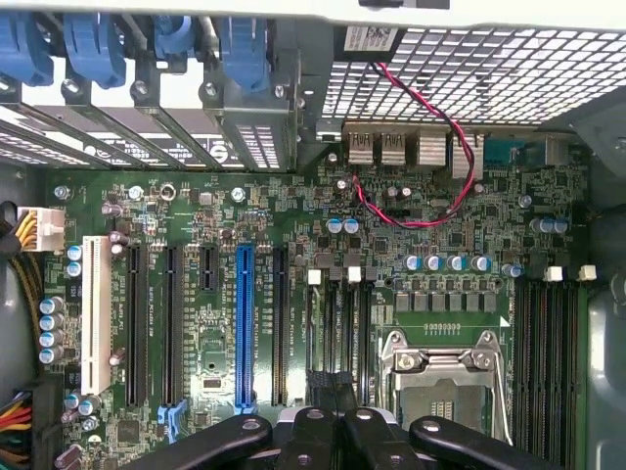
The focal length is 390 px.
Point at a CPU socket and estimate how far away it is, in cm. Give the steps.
Location: (446, 377)
Endpoints: (387, 386), (505, 385)
Span in pixels = sqrt((505 - 387)**2 + (386 - 385)**2) = 118 px
Actual span ~ 7.1 cm
Depth = focal length * actual span / span in pixels = 390 * 7.1 / 118 = 23.5 cm
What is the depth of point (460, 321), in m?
0.232
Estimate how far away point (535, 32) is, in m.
0.109
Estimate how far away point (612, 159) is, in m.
0.178
